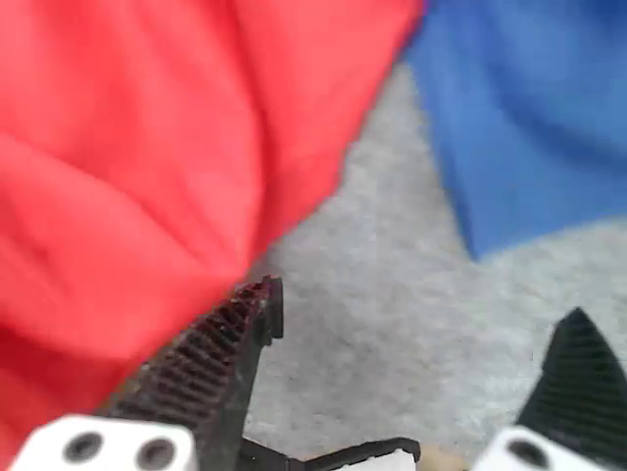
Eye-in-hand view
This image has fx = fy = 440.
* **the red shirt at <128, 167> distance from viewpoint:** 6.7 in.
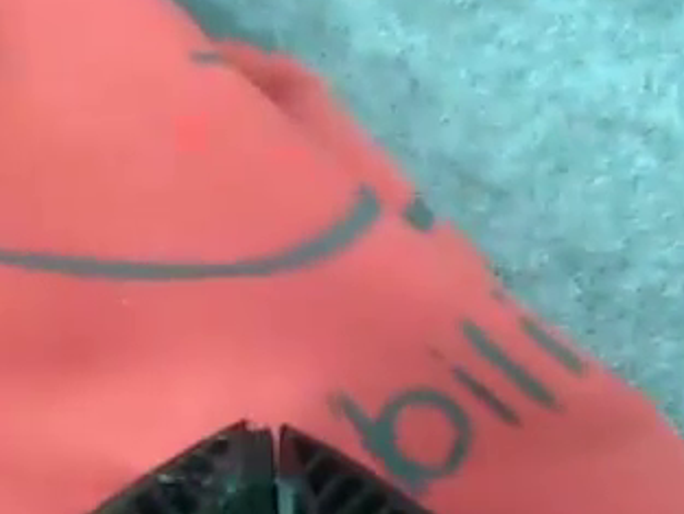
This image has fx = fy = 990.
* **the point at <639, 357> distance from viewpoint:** 5.8 in.
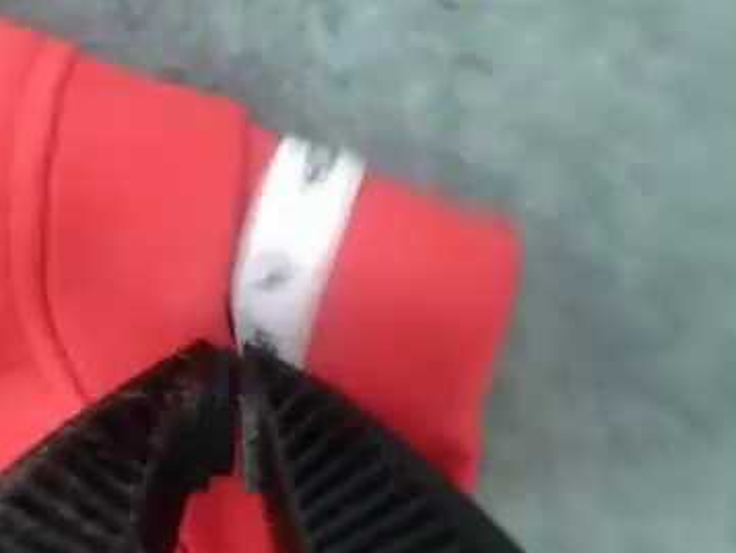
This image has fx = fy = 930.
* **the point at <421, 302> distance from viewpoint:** 4.8 in.
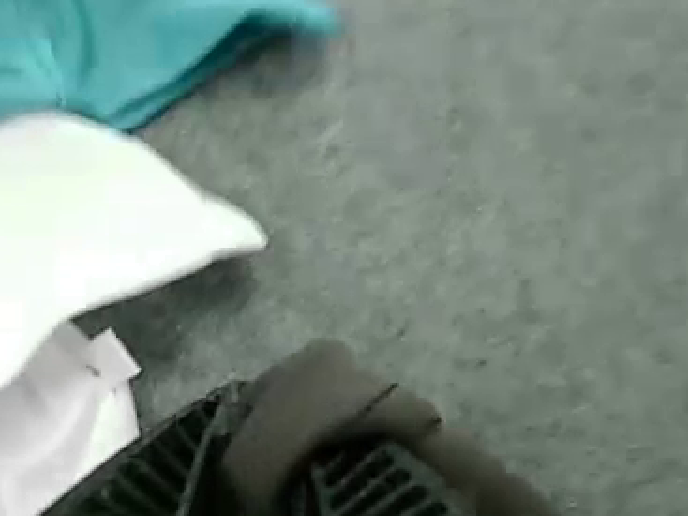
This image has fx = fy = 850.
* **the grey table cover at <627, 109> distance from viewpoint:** 11.3 in.
